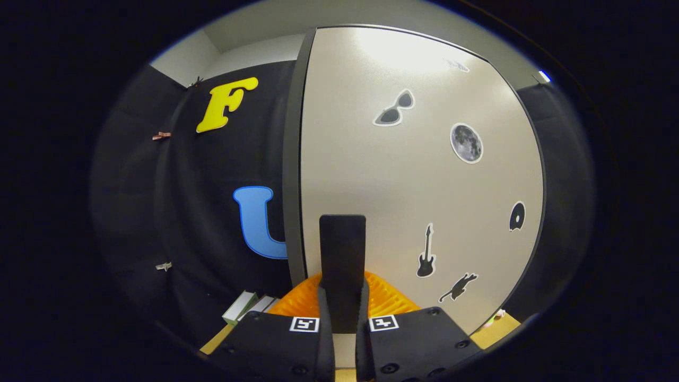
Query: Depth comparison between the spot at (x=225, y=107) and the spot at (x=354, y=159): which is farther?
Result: spot at (x=225, y=107)
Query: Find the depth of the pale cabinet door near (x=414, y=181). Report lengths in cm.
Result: 15.3
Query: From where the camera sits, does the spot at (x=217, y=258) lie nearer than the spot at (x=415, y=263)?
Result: no
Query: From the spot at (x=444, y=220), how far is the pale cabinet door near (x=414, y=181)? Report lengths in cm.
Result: 5.8
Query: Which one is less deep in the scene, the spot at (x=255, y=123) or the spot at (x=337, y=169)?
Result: spot at (x=337, y=169)
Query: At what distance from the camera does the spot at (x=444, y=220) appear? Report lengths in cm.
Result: 15.6
